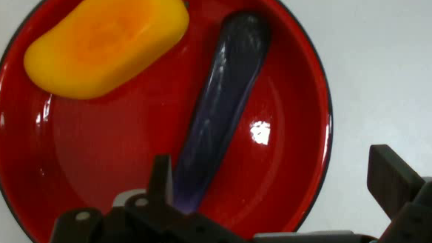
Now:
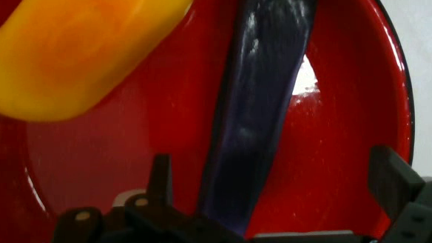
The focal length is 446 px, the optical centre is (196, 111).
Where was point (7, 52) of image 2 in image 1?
[54, 44]
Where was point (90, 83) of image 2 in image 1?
[106, 73]
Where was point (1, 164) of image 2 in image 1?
[30, 130]
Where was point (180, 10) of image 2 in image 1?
[175, 33]
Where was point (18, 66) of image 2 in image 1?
[59, 54]
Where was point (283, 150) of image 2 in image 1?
[240, 150]
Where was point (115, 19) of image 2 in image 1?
[129, 31]
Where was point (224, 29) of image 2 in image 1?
[207, 55]
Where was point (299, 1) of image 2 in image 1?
[256, 38]
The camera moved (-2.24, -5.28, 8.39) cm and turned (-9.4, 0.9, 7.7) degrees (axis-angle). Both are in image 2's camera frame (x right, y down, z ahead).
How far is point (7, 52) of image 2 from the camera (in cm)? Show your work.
Match in image 1: (54, 44)
Lens distortion: small
Without the rotation = (54, 44) rotated by (9.4, -0.9, -7.7) degrees = (28, -12)
Disparity in y = -12 - 52 = -64 px
Pixels from centre = -12 - 111 = -123 px
Depth = (focal length * move down - pixels from centre * move ahead) / disparity = (446 * (-5.28) - (-123) * 8.39) / (-64) = (-2354.88 - (-1031.97)) / (-64) = -1322.91 / (-64) = 20.7 cm
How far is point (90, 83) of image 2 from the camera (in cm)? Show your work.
Match in image 1: (106, 73)
Lens distortion: small
Without the rotation = (106, 73) rotated by (9.4, -0.9, -7.7) degrees = (87, 11)
Disparity in y = 11 - 83 = -72 px
Pixels from centre = 11 - 111 = -100 px
Depth = (focal length * move down - pixels from centre * move ahead) / disparity = (446 * (-5.28) - (-100) * 8.39) / (-72) = (-2354.88 - (-839)) / (-72) = -1515.88 / (-72) = 21.1 cm
